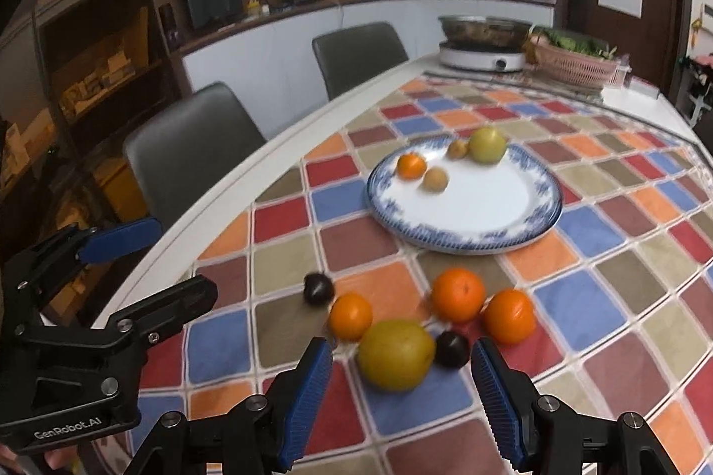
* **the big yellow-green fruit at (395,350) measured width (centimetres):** 4.6
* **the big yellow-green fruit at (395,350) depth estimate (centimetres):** 17.6
